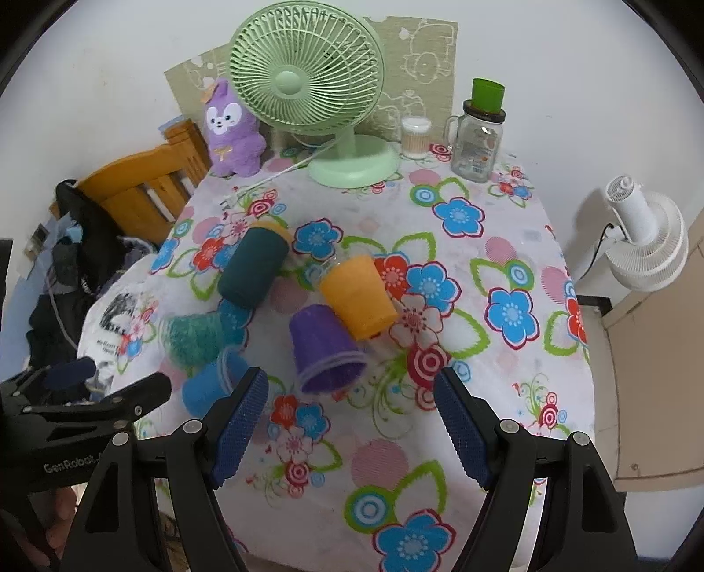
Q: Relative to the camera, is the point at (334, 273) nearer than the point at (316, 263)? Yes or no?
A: Yes
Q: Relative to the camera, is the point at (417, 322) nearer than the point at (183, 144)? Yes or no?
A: Yes
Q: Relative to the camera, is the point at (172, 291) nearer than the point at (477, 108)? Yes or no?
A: No
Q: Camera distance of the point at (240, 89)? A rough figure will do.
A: Around 11 inches.
